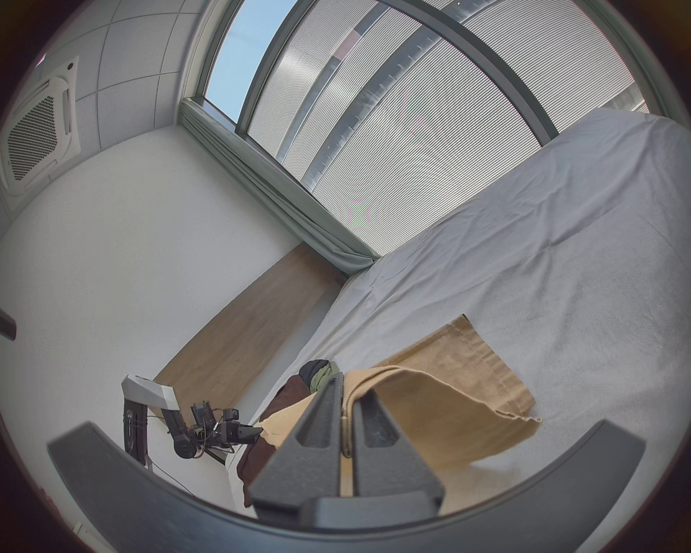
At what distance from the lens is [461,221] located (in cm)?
70.2

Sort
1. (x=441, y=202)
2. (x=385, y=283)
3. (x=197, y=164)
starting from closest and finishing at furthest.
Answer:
(x=385, y=283), (x=441, y=202), (x=197, y=164)

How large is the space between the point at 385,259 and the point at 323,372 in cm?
80.5

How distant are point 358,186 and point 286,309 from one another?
3.017ft

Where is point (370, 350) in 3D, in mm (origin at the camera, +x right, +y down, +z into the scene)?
(77, 213, 525)

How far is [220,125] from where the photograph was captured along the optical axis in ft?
3.617

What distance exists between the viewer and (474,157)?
764 mm

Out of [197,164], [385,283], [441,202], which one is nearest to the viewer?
[385,283]

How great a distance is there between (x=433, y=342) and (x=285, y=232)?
1.382 metres

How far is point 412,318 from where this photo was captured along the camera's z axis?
19.35 inches

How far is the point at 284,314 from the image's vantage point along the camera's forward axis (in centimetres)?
113.3

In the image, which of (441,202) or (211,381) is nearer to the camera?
(211,381)

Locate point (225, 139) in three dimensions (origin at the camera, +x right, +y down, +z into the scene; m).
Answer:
(-0.945, -1.091, 1.116)

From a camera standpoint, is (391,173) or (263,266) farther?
(263,266)

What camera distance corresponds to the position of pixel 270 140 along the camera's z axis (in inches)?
48.21

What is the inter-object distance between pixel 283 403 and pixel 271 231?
3.992 ft

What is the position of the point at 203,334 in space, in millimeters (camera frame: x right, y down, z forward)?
(-750, 302, 825)

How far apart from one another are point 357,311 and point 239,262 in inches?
33.51

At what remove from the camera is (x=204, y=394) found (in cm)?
68.7

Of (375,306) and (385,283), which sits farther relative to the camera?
(385,283)

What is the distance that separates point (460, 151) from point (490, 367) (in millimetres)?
1063

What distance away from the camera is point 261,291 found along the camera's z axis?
43.96 inches

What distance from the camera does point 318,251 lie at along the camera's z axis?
1.386 m
